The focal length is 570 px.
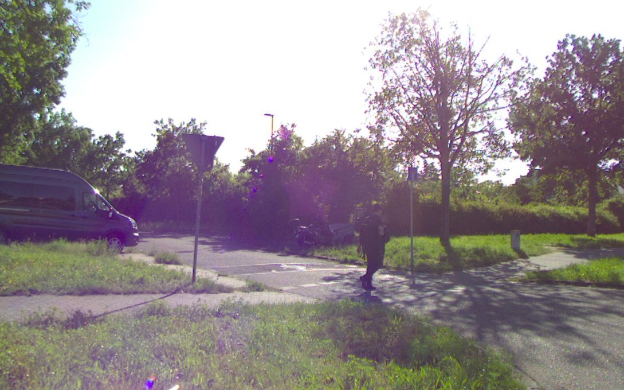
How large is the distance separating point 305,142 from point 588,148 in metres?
14.8

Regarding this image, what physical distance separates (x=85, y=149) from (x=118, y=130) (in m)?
4.39

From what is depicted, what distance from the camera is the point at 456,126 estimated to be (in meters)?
22.5

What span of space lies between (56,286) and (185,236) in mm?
21050

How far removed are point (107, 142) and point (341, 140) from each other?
28.1 metres

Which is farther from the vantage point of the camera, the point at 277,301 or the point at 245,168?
the point at 245,168

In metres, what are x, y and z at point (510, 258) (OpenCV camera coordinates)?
(6.25, 1.99, 19.20)

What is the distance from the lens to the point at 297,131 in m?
36.7

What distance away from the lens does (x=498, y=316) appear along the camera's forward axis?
911cm

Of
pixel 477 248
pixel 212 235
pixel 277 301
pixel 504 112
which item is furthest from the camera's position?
pixel 212 235

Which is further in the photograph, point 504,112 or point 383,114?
point 504,112

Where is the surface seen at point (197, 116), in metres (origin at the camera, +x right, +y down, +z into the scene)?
(-7.41, -4.90, 36.25)

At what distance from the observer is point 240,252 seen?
67.6 feet

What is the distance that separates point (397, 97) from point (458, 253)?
650 cm

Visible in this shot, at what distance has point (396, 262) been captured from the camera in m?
17.9

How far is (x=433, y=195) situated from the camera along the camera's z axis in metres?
36.8

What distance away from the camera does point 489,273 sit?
16.1 metres

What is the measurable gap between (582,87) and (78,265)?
3189 cm

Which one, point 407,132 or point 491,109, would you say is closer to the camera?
point 407,132

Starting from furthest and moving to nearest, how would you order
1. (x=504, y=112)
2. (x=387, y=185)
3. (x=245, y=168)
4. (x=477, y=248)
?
(x=245, y=168) → (x=387, y=185) → (x=504, y=112) → (x=477, y=248)

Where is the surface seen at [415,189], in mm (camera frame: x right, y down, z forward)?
(6148, -304, 35817)

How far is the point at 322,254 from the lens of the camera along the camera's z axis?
20.9 m

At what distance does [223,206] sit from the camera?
3771 cm
